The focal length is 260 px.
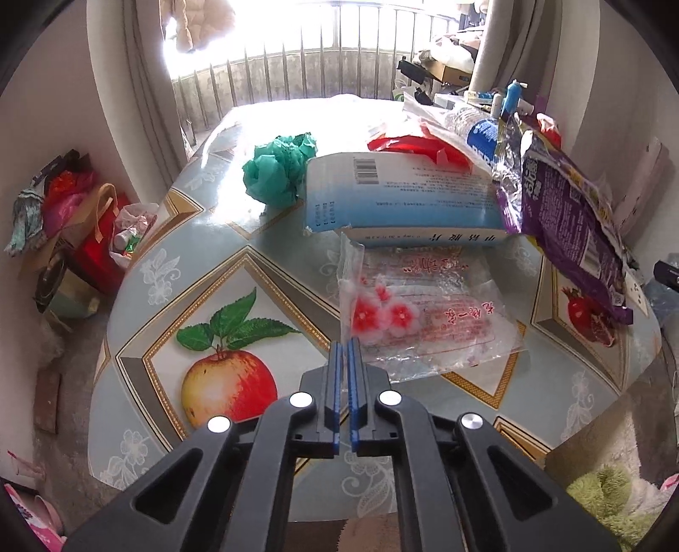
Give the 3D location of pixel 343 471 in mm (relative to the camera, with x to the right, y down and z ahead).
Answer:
(2, 90, 103)

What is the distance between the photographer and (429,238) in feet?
0.567

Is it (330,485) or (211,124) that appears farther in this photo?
(211,124)

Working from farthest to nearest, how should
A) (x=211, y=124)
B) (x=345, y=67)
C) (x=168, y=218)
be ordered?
(x=211, y=124)
(x=345, y=67)
(x=168, y=218)

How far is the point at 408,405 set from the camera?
7.0 cm

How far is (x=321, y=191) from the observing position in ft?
0.572

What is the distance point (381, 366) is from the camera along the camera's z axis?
0.433ft

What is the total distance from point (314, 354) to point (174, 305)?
10.2 cm

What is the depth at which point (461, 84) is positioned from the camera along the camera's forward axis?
1080 mm

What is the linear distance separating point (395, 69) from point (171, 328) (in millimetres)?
2357

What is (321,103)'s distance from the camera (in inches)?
17.90

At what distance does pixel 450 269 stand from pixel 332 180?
10.4 centimetres

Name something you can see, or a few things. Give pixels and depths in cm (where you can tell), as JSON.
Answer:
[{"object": "blue-and-white box", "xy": [403, 199], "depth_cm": 16.7}, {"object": "clear flower-printed wrapper", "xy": [418, 314]}, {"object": "fruit-patterned table", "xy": [221, 263], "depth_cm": 17.7}]

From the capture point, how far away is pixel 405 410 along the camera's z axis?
0.068m

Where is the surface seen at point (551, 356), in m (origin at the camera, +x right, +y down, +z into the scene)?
(0.145, 0.048, 0.130)

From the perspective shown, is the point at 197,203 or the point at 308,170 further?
the point at 197,203

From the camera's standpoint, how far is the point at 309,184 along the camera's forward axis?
0.180 m

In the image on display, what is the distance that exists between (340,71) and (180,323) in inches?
88.06
